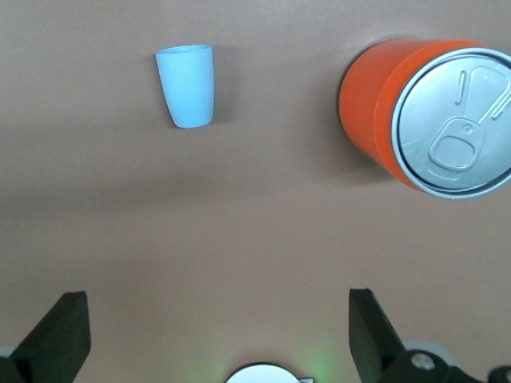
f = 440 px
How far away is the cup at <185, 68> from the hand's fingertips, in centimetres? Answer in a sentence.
Right now, the cup at <185, 68> is 44.9 cm from the gripper tips.
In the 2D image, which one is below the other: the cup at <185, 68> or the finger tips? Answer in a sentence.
The finger tips appear below the cup at <185, 68> in the 2D image.
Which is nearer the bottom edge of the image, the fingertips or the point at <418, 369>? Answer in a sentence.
The point at <418, 369> is nearer the bottom of the image than the fingertips.
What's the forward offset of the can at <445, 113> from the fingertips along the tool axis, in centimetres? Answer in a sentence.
Ignoring sideways offset, the can at <445, 113> is ahead of the fingertips along the approach axis by 30.4 cm.
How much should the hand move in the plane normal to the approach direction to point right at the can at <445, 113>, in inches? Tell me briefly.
The gripper should go 8.7 in right and 1.9 in up.
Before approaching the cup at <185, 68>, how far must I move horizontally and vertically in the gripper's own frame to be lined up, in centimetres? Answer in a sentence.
It's 6.8 cm left and 9.9 cm up in the gripper's frame.
